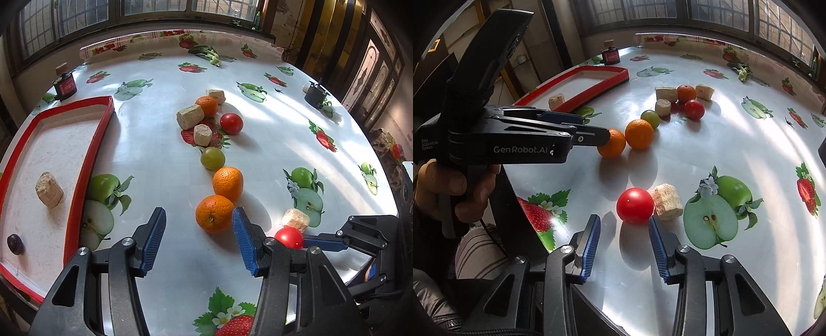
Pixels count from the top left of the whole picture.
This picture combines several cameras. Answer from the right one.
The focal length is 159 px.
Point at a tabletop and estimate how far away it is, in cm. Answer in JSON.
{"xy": [736, 155], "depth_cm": 16.6}
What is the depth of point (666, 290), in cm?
10.4
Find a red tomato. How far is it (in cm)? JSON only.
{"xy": [635, 206], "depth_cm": 12.4}
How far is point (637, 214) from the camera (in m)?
0.124
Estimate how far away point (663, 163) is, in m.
0.176
